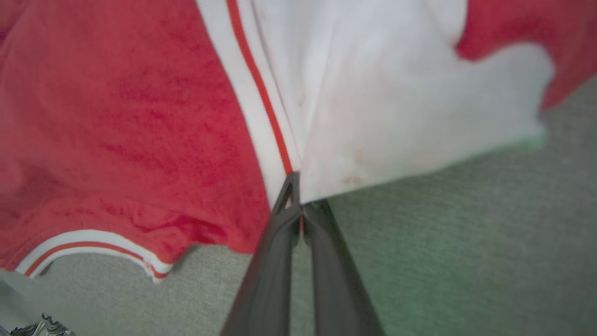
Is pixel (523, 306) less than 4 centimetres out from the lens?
no
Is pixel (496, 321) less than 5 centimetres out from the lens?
no
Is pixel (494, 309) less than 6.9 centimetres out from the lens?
no
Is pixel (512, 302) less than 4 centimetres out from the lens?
no
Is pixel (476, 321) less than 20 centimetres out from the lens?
yes
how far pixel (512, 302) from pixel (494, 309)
about 0.3 inches
